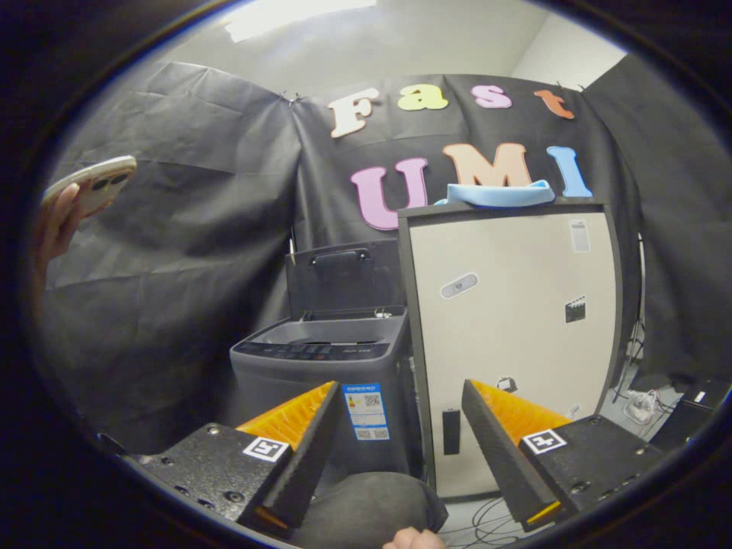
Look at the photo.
Question: Tell me the distance from the viewpoint to the pale cabinet at (512, 336). Tell me briefly.
Answer: Roughly 0.301 m from the viewpoint.

Question: Tell me if the point at (389, 265) is beyond 1 m from the camera. Answer yes or no.
Answer: No

Question: How much distance separates the camera from the point at (365, 322)? Tell me briefly.
Answer: 0.600 m from the camera.

Question: Looking at this photo, what's the depth of the point at (475, 224)? Tell me briefly.
Answer: Around 0.310 m.

Question: the depth at the point at (450, 197)? Answer in a sentence.
Answer: The point at (450, 197) sits about 0.329 m away.

Question: Quick one: the point at (225, 235) nearer the lens than the point at (442, 438)? Answer yes or no.
Answer: No

Question: Depth reading at the point at (550, 342)? Answer in a sentence.
Answer: The depth is 0.286 m.

Question: What is the Euclidean distance between the point at (365, 322) and the pale cabinet at (512, 336)? Answer in a sentence.
Answer: The distance is about 0.366 m.

